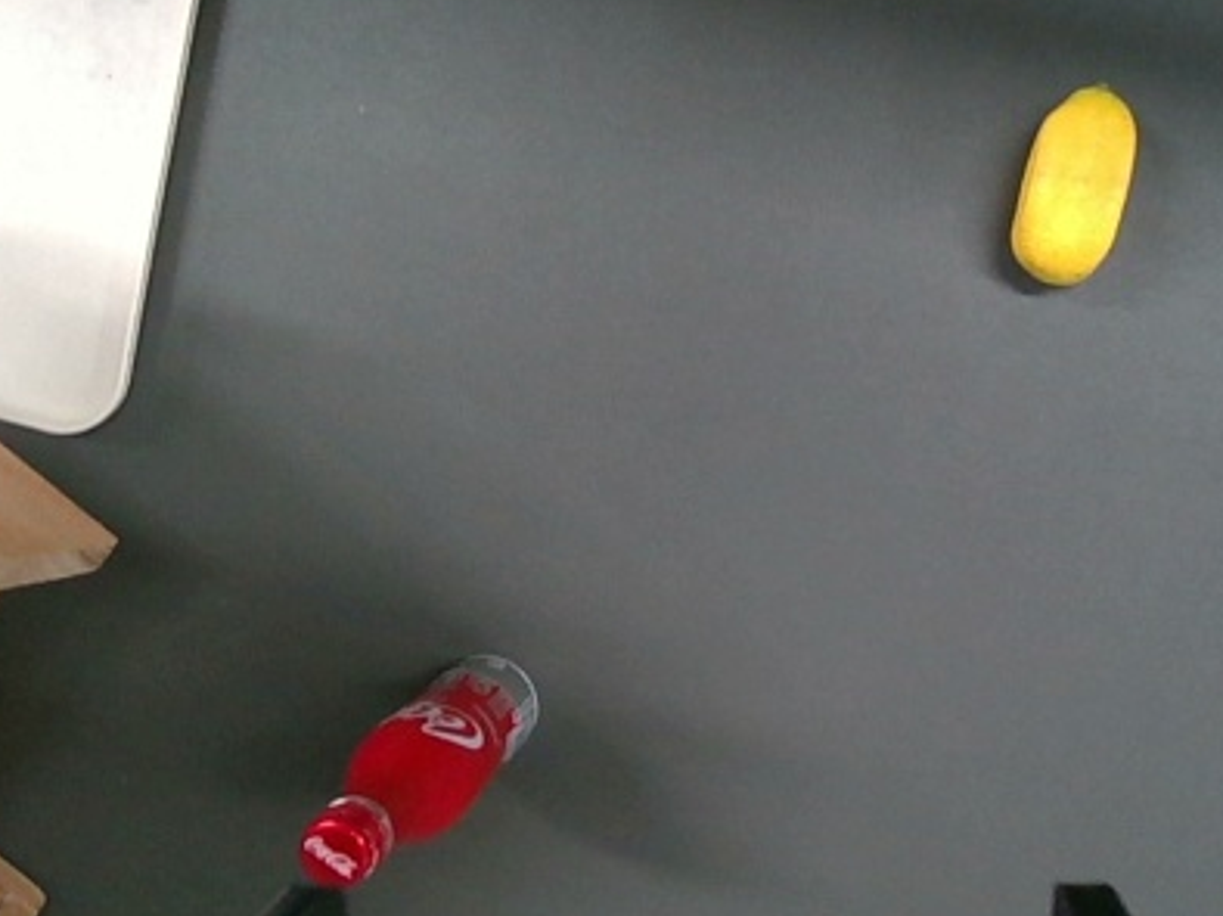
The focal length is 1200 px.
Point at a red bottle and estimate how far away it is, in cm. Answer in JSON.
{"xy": [426, 762], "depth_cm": 48.6}
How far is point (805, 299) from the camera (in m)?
0.579
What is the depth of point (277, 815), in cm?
62.6
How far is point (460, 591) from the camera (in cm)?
60.6
